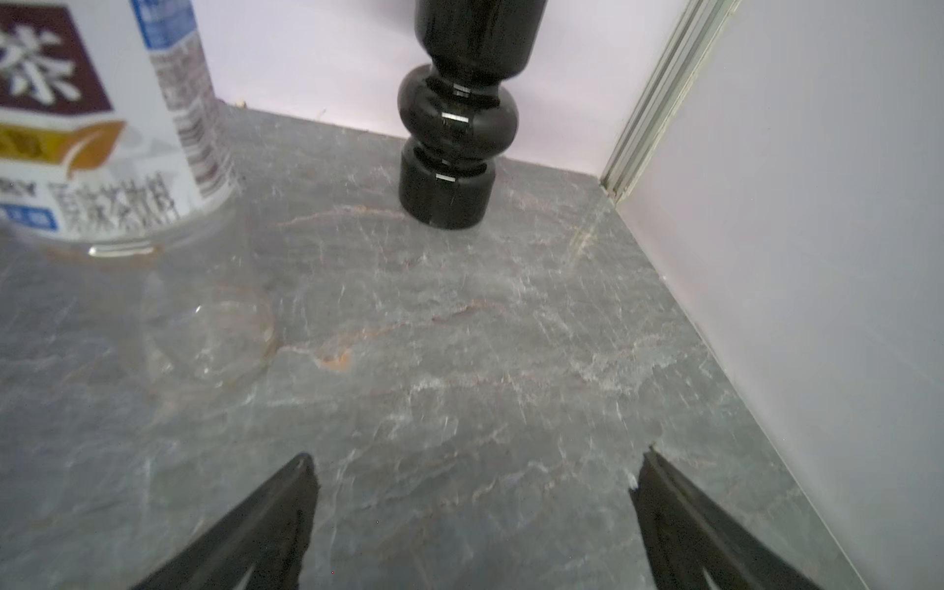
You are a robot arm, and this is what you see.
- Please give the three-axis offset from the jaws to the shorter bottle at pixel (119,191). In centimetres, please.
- 10.2 cm left, 6.8 cm up, 3.2 cm forward
